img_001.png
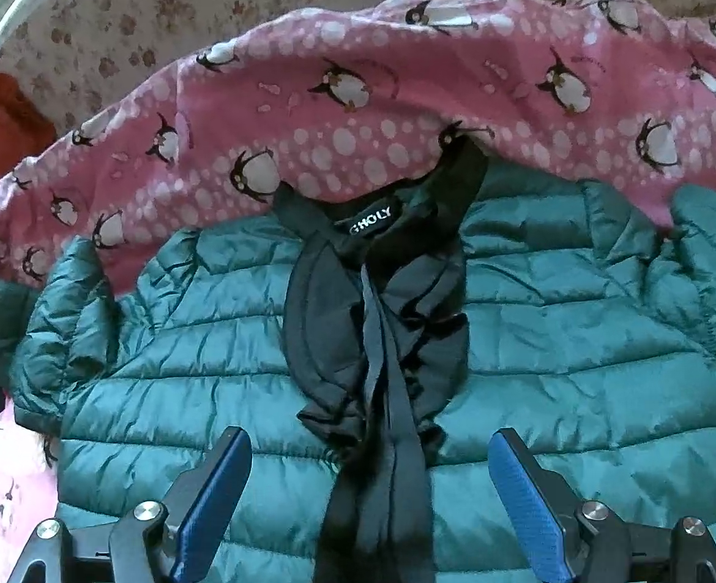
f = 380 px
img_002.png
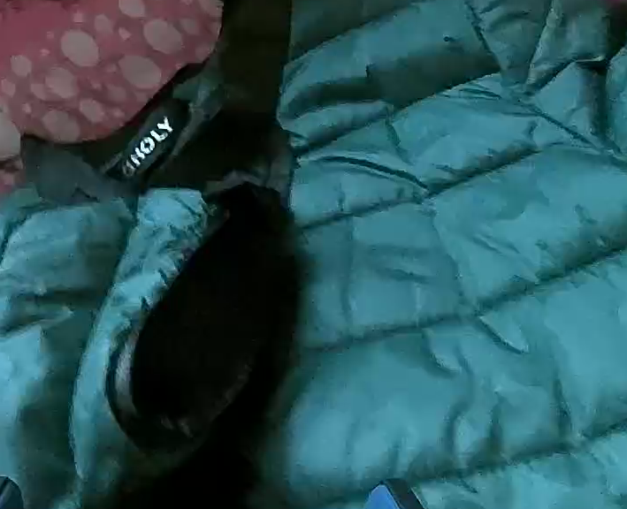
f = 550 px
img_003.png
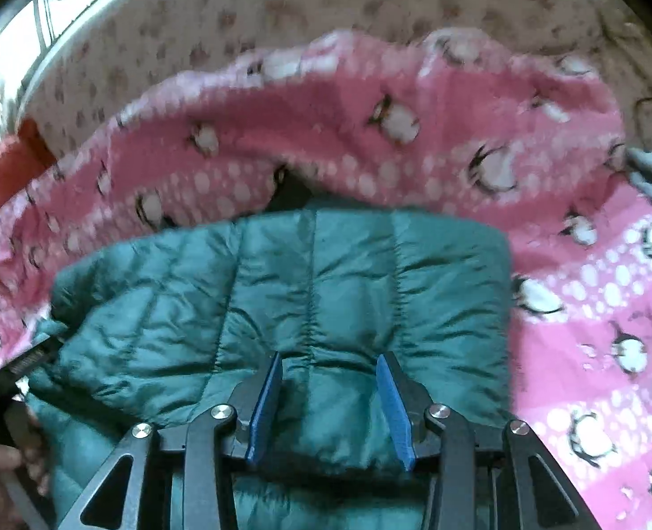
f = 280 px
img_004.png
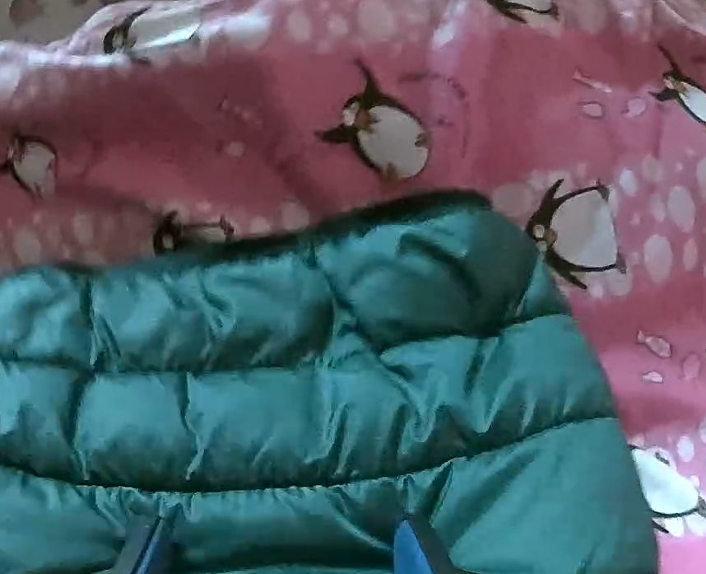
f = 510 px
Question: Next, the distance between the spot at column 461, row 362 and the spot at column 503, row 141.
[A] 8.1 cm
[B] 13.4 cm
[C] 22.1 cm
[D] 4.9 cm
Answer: B

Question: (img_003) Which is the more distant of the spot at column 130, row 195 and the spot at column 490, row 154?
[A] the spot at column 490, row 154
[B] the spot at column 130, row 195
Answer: B

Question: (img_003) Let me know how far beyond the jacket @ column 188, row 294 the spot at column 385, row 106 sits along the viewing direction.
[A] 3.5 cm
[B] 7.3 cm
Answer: B

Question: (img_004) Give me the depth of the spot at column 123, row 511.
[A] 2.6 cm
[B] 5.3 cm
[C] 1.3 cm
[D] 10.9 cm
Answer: D

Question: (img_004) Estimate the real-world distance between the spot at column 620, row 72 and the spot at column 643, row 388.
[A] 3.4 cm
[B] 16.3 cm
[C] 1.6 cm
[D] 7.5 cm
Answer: B

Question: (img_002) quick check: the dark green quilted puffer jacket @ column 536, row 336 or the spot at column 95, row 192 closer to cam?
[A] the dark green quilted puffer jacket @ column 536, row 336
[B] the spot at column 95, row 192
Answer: A

